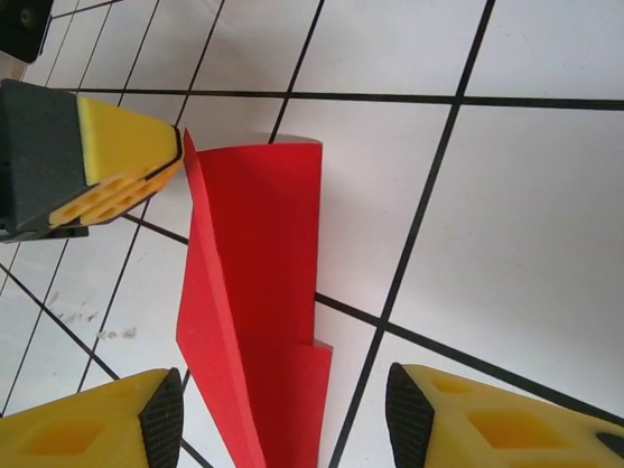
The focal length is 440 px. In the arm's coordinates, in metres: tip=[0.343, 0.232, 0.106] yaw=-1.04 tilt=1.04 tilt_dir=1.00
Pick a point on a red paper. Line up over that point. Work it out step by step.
Red paper: pixel (259, 367)
Going straight down, the gripper lands at: (442, 399)
Gap right in the picture: about -0.084 m
Gap up in the picture: about 0.018 m
Picture right, in the arm's axes = (cos(yaw), sin(yaw)) = (cos(-1.04), sin(-1.04)) = (0.506, -0.862)
Picture up, in the arm's axes = (-sin(yaw), cos(yaw)) = (0.862, 0.506)
Move = gap right * picture right + gap up * picture up = -0.084 * (0.506, -0.862) + 0.018 * (0.862, 0.506) = (-0.027, 0.082) m
New position = tip + move = (0.343, 0.232) + (-0.027, 0.082) = (0.316, 0.314) m
Distance to move = sqrt((-0.027)^2 + 0.082^2) = 0.086 m
Already lined up (within 0.02 m)? 0.086 >= 0.02, so no
